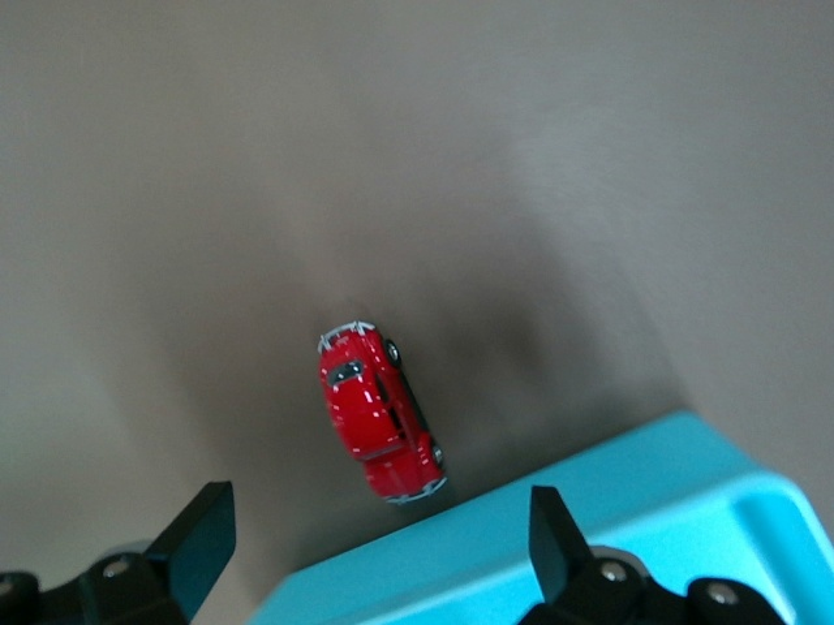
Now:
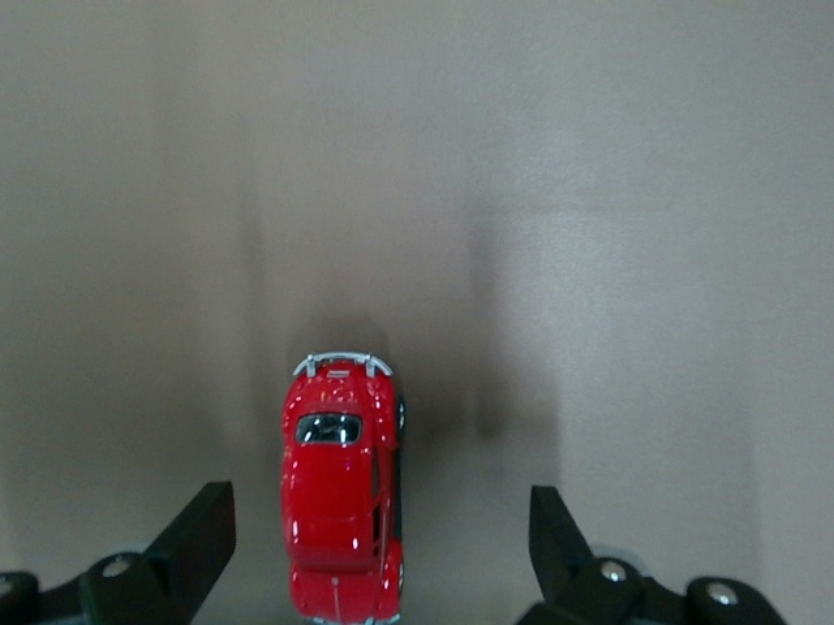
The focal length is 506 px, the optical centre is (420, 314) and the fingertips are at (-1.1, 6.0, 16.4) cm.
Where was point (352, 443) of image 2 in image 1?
[362, 379]
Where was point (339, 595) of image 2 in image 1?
[397, 474]
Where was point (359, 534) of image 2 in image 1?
[386, 430]
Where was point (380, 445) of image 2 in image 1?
[381, 374]
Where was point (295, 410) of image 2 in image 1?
[325, 373]
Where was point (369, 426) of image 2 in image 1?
[368, 365]
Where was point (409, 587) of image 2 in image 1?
[450, 459]
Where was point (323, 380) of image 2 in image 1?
[335, 348]
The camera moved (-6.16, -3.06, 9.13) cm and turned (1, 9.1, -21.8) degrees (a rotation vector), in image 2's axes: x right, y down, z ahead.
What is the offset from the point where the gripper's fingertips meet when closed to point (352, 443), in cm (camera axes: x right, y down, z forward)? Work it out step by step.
Match in image 1: (362, 379)
Lens distortion: small
With the camera's turn undone = (362, 379) rotated by (-1, -9.1, 21.8) degrees = (257, 348)
Shift in x = 257 - 352 = -95 px
Pixels from centre = 257 - 420 = -163 px
Depth = (focal length * move right - pixels from centre * move ahead) / shift = (506 * (-6.16) - (-163) * 9.13) / (-95) = (-3116.96 - (-1488.19)) / (-95) = -1628.77 / (-95) = 17.1 cm
Right of the camera = (x - centre x) * depth / focal length = (352 - 420) * 17.1 / 506 = -2.3 cm
Down from the camera = (y - centre y) * depth / focal length = (443 - 314) * 17.1 / 506 = 4.4 cm
From the fingertips = (right, down, depth) - fingertips = (-2.3, 4.4, 17.1) - (-1.1, 6.0, 16.4) = (-1.2, -1.6, 0.7) cm
Between the fingers? maybe
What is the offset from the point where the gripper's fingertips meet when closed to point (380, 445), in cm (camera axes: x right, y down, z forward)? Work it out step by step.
Match in image 1: (381, 374)
Lens distortion: small
With the camera's turn undone = (381, 374) rotated by (-1, -9.1, 21.8) degrees = (278, 350)
Shift in x = 278 - 380 = -102 px
Pixels from centre = 278 - 420 = -142 px
Depth = (focal length * move right - pixels from centre * move ahead) / shift = (506 * (-6.16) - (-142) * 9.13) / (-102) = (-3116.96 - (-1296.46)) / (-102) = -1820.5 / (-102) = 17.8 cm
Right of the camera = (x - centre x) * depth / focal length = (380 - 420) * 17.8 / 506 = -1.4 cm
Down from the camera = (y - centre y) * depth / focal length = (445 - 314) * 17.8 / 506 = 4.6 cm
From the fingertips = (right, down, depth) - fingertips = (-1.4, 4.6, 17.8) - (-1.1, 6.0, 16.4) = (-0.3, -1.4, 1.4) cm
Between the fingers? no
